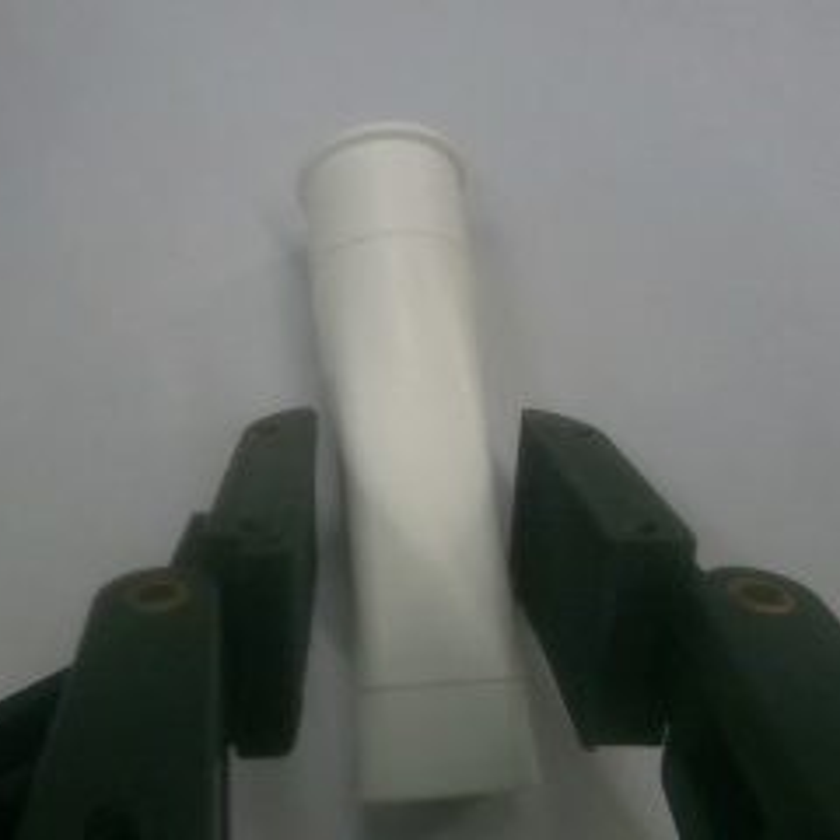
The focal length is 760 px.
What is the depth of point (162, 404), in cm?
12.2
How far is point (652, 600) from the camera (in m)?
0.07
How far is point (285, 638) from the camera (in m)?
0.07
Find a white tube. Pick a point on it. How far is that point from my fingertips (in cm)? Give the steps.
Where the fingertips would meet: at (409, 465), depth ≈ 11.2 cm
White tube: at (446, 712), depth ≈ 8.4 cm
Forward = object depth − fingertip depth = 8.4 − 11.2 = -2.8 cm
Right of the fingertips ≈ 0.2 cm
Down from the fingertips ≈ 2.6 cm
Total distance = √(forward² + right² + down²) = √((-2.8)² + 0.2² + 2.6²) = 3.8 cm
